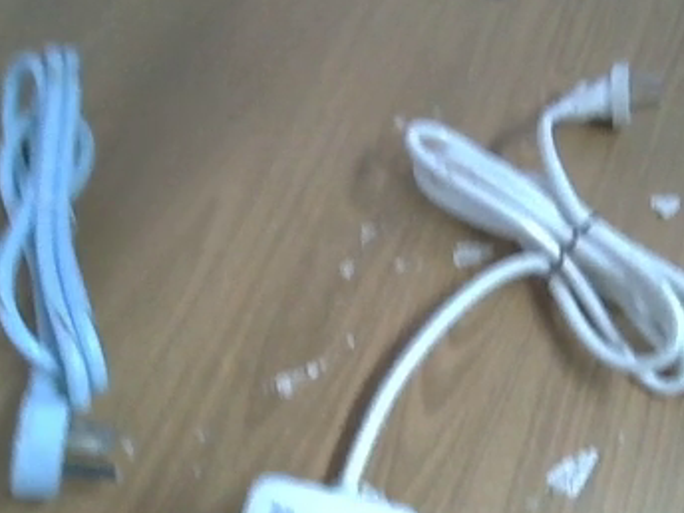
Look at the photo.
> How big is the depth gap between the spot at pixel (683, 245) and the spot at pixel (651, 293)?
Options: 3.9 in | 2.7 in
2.7 in
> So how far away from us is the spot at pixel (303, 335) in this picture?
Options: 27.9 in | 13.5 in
13.5 in
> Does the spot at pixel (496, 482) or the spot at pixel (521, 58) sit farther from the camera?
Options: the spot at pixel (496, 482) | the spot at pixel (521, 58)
the spot at pixel (521, 58)
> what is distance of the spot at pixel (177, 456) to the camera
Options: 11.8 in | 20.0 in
11.8 in
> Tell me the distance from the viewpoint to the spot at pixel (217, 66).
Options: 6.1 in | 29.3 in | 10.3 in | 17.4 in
17.4 in
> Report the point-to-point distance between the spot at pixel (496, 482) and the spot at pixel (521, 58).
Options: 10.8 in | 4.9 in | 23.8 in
10.8 in
